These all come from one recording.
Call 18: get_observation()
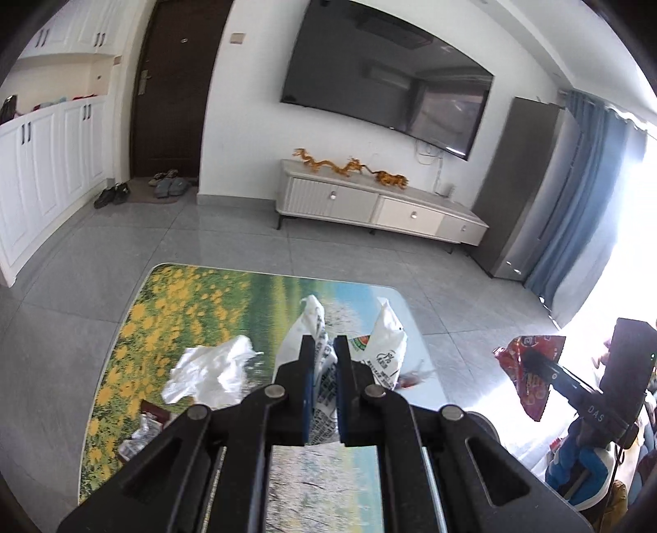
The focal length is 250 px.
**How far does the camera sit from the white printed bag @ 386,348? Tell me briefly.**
Around 14 cm.

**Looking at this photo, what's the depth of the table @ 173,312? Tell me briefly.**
Maybe 39 cm.

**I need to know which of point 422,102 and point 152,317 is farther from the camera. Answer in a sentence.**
I'd go with point 422,102.

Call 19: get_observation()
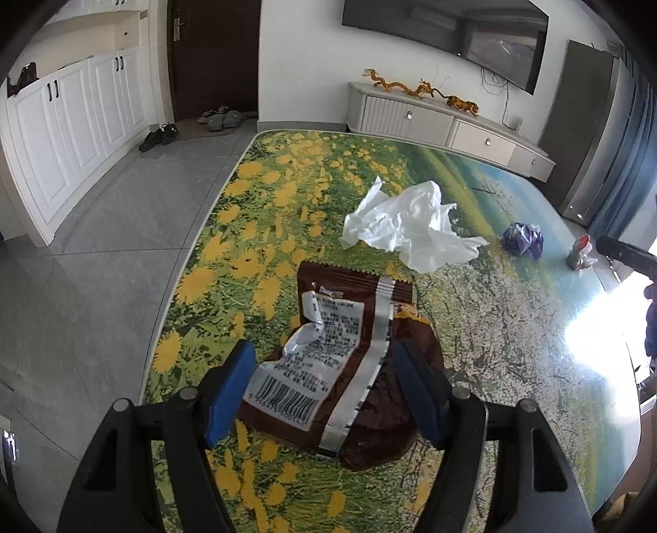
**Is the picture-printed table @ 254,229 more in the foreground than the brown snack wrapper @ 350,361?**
No.

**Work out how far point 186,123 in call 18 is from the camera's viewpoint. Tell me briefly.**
Close to 170 cm.

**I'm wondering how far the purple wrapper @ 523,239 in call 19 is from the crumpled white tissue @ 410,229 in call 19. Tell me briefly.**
Close to 14 cm.

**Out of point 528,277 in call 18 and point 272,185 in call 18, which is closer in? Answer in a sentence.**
Point 272,185 in call 18 is nearer.

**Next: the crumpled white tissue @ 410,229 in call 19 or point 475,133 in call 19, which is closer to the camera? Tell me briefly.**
Going with the crumpled white tissue @ 410,229 in call 19.

